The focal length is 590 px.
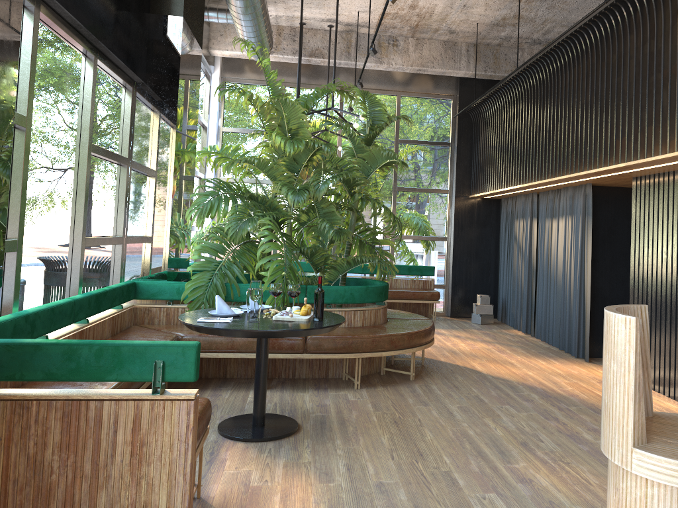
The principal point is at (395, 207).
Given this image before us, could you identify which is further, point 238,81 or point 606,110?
point 238,81

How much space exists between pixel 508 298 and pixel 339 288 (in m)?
4.47

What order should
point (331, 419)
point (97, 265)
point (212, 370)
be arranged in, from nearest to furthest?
1. point (331, 419)
2. point (97, 265)
3. point (212, 370)

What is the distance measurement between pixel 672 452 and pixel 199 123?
27.2 feet

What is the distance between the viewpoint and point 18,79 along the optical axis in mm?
3332

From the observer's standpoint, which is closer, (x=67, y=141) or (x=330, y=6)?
(x=67, y=141)

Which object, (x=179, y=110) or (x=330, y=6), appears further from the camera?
(x=330, y=6)

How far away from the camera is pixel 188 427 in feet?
8.06

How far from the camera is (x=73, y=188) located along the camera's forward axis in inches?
166

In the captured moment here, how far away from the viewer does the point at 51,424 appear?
93.7 inches

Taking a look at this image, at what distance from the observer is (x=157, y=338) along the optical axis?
14.8 ft

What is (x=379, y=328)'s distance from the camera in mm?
5442

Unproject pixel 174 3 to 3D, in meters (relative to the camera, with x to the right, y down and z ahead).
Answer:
(-2.04, -1.88, 5.42)

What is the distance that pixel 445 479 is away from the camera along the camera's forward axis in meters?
3.25

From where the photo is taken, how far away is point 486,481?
3247 millimetres

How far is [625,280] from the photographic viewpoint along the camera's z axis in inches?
275

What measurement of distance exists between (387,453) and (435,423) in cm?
71

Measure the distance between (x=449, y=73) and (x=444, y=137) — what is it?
1.18 meters

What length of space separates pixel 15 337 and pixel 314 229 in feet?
10.1

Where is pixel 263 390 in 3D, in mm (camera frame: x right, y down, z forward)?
(-878, 1232, 3943)

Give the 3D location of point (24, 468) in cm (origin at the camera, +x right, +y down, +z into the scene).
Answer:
(-148, 105, 236)

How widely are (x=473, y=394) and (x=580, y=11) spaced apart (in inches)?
214

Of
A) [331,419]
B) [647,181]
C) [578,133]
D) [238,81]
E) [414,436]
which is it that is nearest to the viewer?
[414,436]
